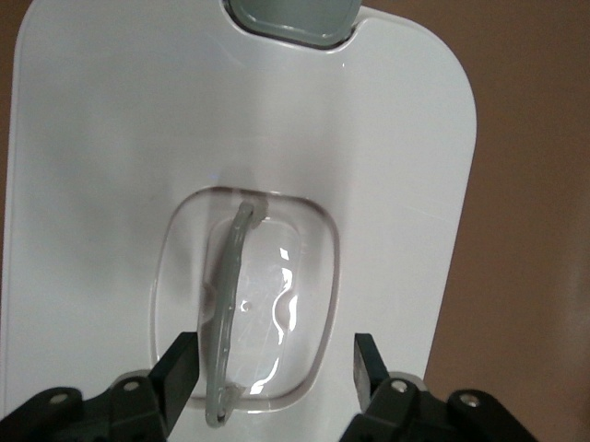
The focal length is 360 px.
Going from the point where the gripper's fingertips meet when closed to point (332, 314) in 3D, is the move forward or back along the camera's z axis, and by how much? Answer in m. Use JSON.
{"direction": "forward", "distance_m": 0.039}

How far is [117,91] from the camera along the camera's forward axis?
0.16 metres

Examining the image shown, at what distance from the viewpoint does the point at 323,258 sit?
196 mm

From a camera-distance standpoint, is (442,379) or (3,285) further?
(442,379)

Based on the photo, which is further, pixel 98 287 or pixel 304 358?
pixel 304 358

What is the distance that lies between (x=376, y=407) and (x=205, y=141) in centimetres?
13.6

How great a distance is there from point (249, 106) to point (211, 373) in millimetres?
132

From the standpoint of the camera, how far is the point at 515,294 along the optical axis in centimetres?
40.5

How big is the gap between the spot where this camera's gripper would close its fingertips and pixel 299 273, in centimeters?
4.9

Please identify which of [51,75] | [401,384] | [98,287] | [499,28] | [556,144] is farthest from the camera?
[556,144]

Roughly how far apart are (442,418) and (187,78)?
0.17m

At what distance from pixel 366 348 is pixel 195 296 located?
9.4 centimetres

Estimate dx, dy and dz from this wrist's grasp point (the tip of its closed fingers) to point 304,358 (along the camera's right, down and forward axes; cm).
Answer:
(1.4, 1.5, 4.1)

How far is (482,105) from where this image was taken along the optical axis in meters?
0.36

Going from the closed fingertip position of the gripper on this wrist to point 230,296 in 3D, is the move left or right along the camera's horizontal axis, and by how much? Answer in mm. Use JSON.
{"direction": "left", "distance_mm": 24}

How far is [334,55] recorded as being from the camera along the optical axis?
0.17 m

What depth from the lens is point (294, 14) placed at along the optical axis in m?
0.17

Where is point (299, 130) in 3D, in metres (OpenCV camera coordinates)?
(0.001, -0.048, 0.180)

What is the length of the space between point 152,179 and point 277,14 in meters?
0.10

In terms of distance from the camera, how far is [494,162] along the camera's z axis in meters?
0.37

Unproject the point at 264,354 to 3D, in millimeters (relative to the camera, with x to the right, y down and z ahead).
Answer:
(-19, 73, 199)

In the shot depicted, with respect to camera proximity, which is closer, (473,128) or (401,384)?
(401,384)

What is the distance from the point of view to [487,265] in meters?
0.39

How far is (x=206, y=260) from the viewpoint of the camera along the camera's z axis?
0.603 ft

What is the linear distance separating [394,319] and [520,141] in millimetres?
280

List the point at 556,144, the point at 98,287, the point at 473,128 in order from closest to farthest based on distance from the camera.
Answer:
1. the point at 98,287
2. the point at 473,128
3. the point at 556,144

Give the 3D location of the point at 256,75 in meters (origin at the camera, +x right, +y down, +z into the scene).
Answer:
(-0.020, -0.072, 0.171)
